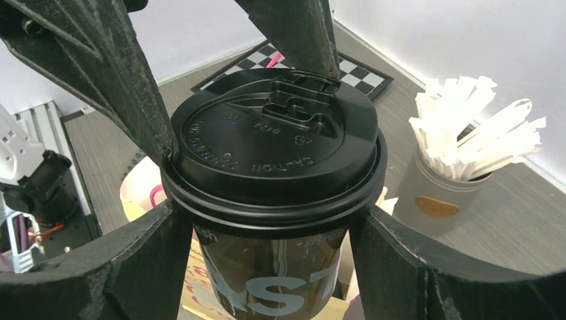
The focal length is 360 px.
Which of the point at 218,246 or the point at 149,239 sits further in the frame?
the point at 218,246

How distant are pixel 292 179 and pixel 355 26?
924mm

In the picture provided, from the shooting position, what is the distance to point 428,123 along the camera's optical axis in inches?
17.41

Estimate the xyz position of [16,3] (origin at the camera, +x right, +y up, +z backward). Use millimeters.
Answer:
(-84, 50, -110)

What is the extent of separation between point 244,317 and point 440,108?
0.40 meters

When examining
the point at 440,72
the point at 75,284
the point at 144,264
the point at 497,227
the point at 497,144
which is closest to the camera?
the point at 75,284

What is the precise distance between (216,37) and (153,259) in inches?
35.16

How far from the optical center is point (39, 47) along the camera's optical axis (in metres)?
0.13

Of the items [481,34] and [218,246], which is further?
[481,34]

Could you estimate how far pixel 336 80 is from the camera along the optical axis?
5.69 inches

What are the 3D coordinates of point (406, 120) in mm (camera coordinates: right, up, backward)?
(253, 82, -733)

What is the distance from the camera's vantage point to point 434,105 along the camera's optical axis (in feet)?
1.50

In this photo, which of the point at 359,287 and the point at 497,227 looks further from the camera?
the point at 497,227

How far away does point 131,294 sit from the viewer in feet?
0.27

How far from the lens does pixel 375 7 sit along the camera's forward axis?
2.775 ft

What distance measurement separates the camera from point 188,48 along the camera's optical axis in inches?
34.96

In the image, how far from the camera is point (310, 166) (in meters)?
0.11

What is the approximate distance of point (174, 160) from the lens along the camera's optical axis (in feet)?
0.37

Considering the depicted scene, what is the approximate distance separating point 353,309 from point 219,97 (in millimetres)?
452

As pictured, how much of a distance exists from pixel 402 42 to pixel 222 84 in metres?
0.78

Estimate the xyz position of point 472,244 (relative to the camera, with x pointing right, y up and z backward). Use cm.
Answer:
(30.0, -13.3, -56.2)

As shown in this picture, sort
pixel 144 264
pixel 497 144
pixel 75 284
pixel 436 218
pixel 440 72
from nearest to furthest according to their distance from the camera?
pixel 75 284 → pixel 144 264 → pixel 497 144 → pixel 436 218 → pixel 440 72

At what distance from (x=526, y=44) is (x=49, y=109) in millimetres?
940
